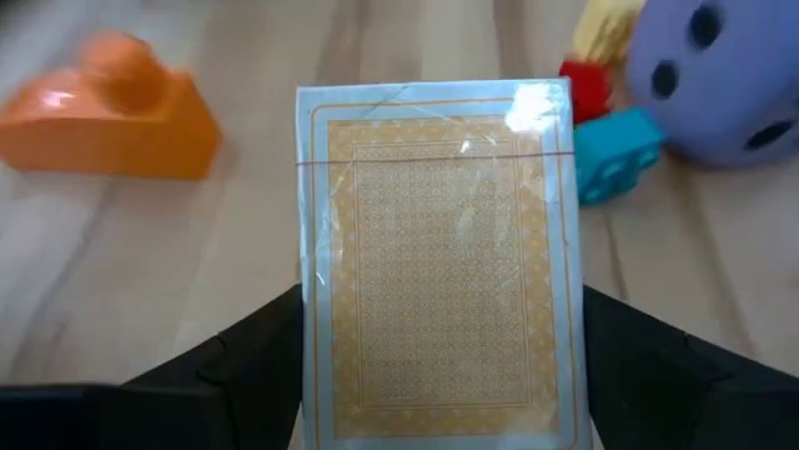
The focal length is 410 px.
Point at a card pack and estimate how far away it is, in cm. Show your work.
Location: (440, 250)
Edges: (301, 271), (578, 263)
Span in pixels = √((578 − 301)² + (271 − 263)²) = 277 px
Physical span ≈ 6.2 cm
Distance from the camera = focal length × physical span ÷ span in pixels = 410 × 6.2 ÷ 277 = 9.2 cm
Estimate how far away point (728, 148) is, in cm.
17.7
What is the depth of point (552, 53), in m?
0.233
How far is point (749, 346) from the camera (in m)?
0.148
